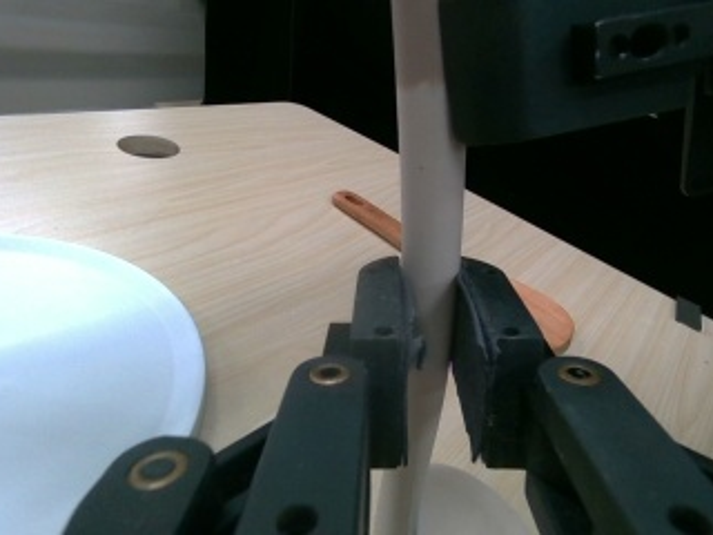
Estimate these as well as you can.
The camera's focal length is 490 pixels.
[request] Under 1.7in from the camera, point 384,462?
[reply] No.
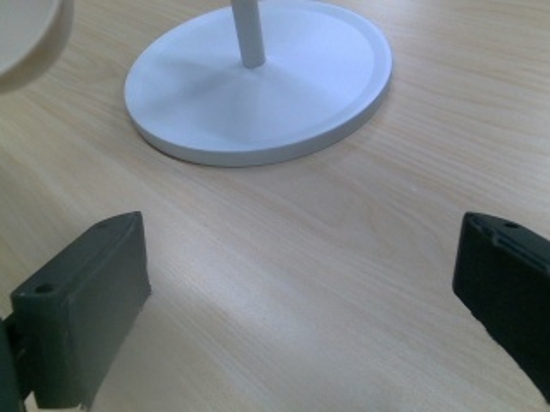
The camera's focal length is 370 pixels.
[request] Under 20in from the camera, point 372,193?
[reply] Yes.
